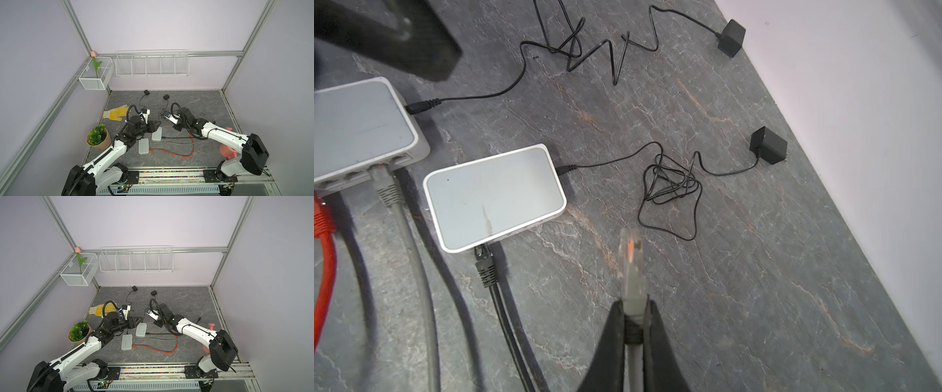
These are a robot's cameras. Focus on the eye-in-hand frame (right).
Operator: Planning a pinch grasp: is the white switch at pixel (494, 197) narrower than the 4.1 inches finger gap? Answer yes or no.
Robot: Yes.
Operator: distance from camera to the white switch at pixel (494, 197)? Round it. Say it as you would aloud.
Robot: Eight inches.
